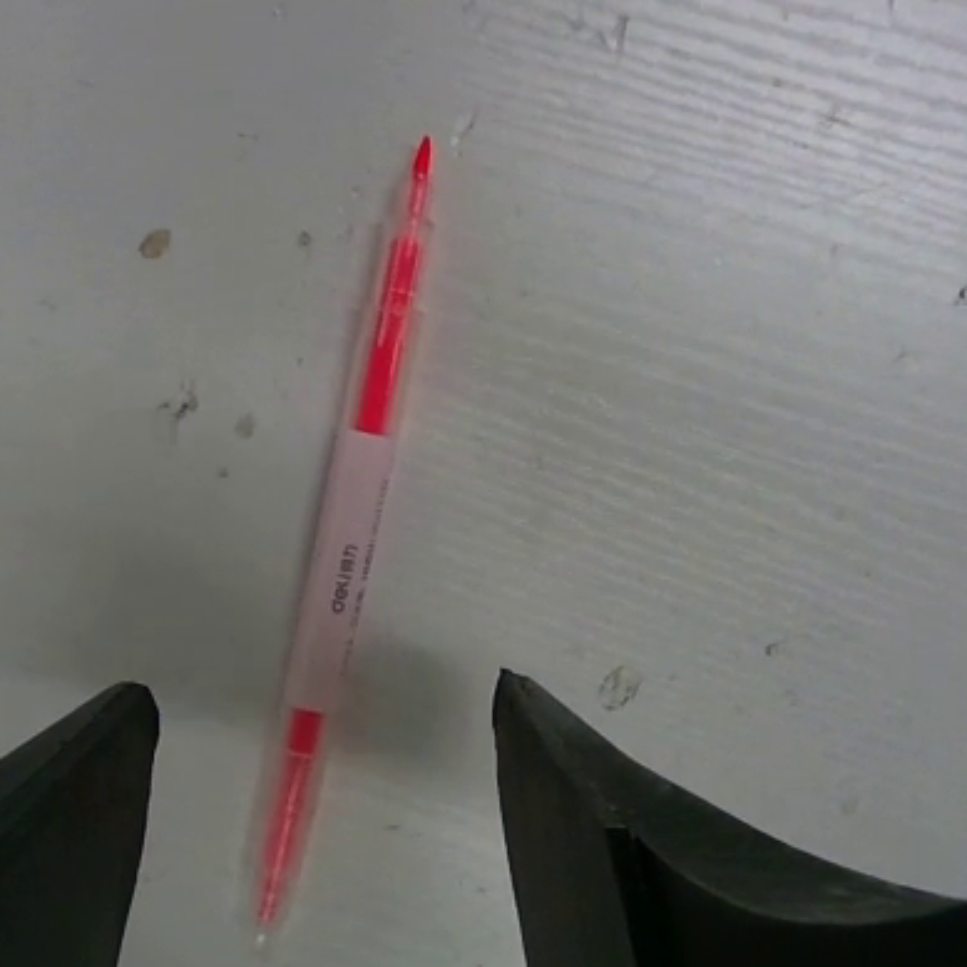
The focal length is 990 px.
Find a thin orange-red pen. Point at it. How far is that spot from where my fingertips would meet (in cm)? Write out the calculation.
Where the fingertips would meet: pixel (322, 700), depth ≈ 14.9 cm
Thin orange-red pen: pixel (366, 443), depth ≈ 16.0 cm
Ahead = object depth − fingertip depth = 16.0 − 14.9 = 1.1 cm
Right of the fingertips ≈ 0.7 cm
Down from the fingertips ≈ -4.0 cm
Distance = √(ahead² + right² + down²) = √(1.1² + 0.7² + (-4.0)²) = 4.2 cm
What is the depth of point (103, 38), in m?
0.152
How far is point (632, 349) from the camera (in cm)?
15.7
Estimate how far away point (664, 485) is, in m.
0.162
